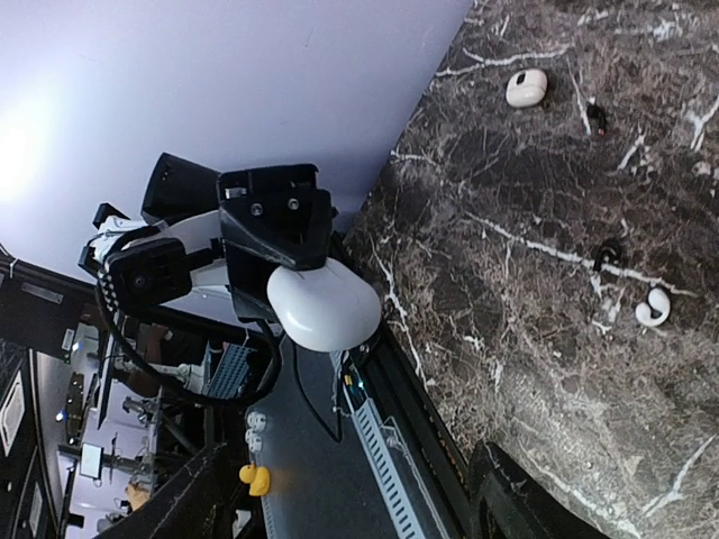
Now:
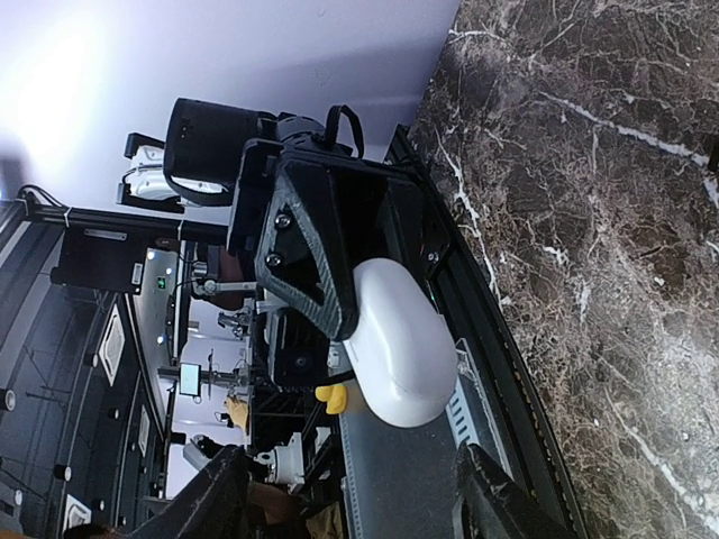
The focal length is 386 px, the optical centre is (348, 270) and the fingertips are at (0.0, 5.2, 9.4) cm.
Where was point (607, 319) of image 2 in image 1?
[517, 387]
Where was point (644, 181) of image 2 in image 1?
[545, 282]
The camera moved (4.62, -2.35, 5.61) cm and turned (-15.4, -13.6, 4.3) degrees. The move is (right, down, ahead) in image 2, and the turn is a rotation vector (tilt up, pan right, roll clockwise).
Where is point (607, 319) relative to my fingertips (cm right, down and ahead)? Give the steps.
Match in image 1: (517, 387)
Lens distortion: too large to triangulate
Depth by eye ≈ 22.3 cm
Right of the camera ≈ 17.8 cm
Down from the camera ≈ 3.4 cm
From the fingertips = (right, down, depth) − fingertips = (17.8, 3.4, 22.3) − (0.0, 5.2, 9.4) = (17.8, -1.8, 12.9) cm
Would closing now pinch that exact spot? no
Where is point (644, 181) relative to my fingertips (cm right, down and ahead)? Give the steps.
Match in image 1: (545, 282)
Lens distortion: too large to triangulate
Depth by eye ≈ 19.9 cm
Right of the camera ≈ 19.6 cm
Down from the camera ≈ -5.9 cm
From the fingertips = (right, down, depth) − fingertips = (19.6, -5.9, 19.9) − (0.0, 5.2, 9.4) = (19.6, -11.1, 10.5) cm
Would closing now pinch that exact spot? no
